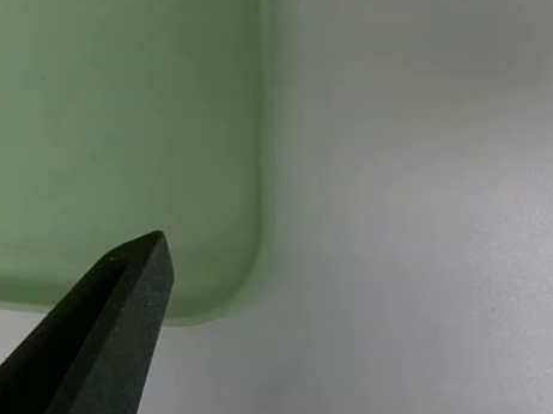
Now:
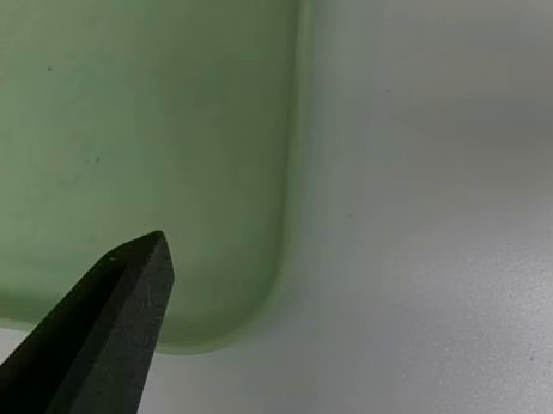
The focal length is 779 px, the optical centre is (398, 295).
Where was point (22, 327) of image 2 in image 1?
[31, 310]
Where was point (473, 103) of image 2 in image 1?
[425, 82]
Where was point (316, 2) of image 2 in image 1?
out of view
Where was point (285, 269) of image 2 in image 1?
[268, 242]
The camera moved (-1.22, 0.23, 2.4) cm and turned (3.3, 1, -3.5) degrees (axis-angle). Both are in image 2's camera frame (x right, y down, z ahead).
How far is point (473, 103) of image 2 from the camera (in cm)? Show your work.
In image 1: (425, 82)
Lens distortion: small
With the camera's turn undone = (425, 82) rotated by (-3.3, -1, 3.5) degrees = (423, 131)
Parallax in x = 423 - 473 = -50 px
Pixels from centre = 423 - 398 = 25 px
Depth = (focal length * move right - pixels from centre * move ahead) / parallax = (779 * (-1.22) - 25 * 2.4) / (-50) = (-950.38 - 60) / (-50) = -1010.38 / (-50) = 20.2 cm
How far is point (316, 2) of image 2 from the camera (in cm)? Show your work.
In image 1: out of view, so can't triangulate
Estimated depth ≈ 20.0 cm
